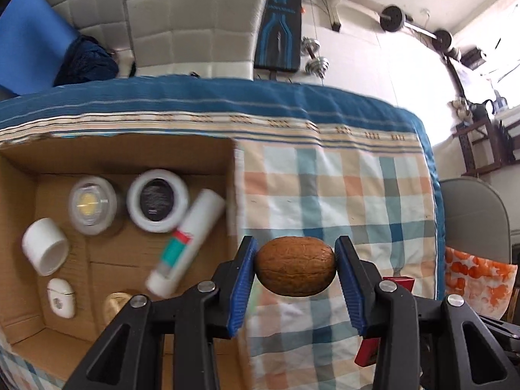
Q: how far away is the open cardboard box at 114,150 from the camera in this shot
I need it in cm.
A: 18cm
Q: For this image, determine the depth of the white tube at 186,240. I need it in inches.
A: 9in
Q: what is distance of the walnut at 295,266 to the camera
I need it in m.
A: 0.11m
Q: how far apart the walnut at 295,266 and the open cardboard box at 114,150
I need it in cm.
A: 21cm
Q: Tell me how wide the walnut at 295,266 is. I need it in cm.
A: 4cm
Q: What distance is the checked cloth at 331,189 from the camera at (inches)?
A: 13in
